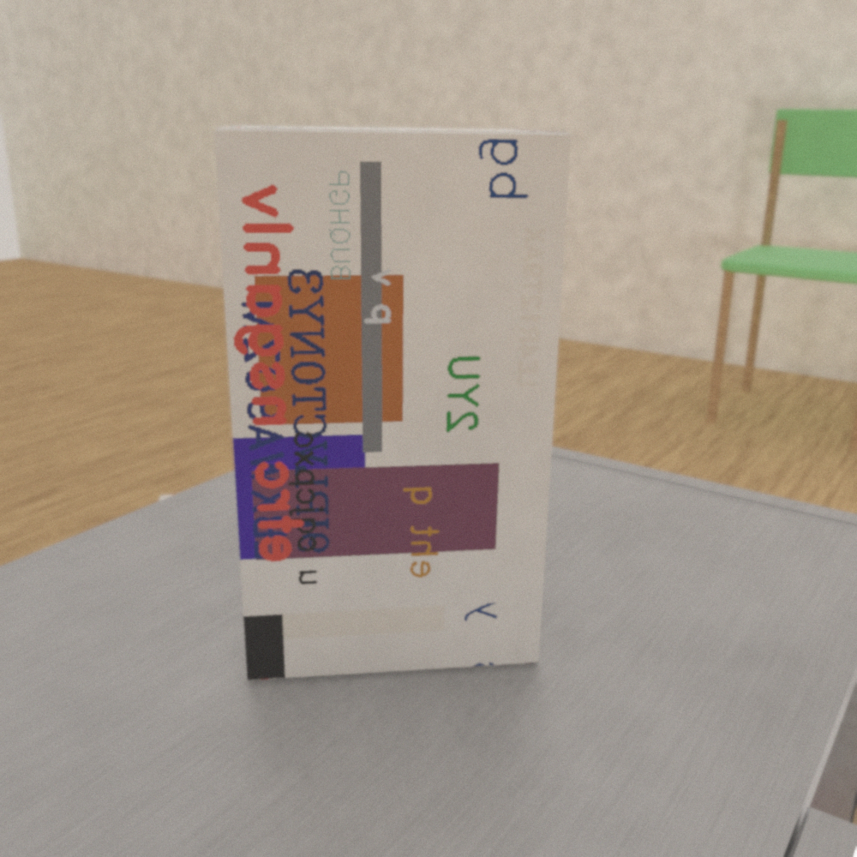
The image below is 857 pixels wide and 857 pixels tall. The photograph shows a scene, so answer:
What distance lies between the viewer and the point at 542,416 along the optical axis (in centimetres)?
26.2

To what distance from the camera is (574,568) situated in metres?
0.352

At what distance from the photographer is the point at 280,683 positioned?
27.8 centimetres

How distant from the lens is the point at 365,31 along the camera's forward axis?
11.993ft

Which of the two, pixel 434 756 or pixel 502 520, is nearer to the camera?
pixel 434 756

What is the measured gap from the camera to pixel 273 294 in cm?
24.1

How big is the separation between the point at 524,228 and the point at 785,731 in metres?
0.162

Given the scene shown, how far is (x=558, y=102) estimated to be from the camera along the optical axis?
3.294 metres

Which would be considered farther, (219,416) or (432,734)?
(219,416)

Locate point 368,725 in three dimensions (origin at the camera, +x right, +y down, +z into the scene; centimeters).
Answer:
(-1.7, 8.6, 25.9)

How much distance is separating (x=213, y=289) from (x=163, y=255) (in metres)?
0.429

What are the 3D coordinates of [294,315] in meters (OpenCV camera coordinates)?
(-0.036, -0.030, 0.243)

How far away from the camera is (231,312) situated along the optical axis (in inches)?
9.49

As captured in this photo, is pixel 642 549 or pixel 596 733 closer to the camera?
pixel 596 733

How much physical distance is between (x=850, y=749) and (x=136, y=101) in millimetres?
4716

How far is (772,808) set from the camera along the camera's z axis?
23.0 centimetres

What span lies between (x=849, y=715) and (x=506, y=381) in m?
0.278
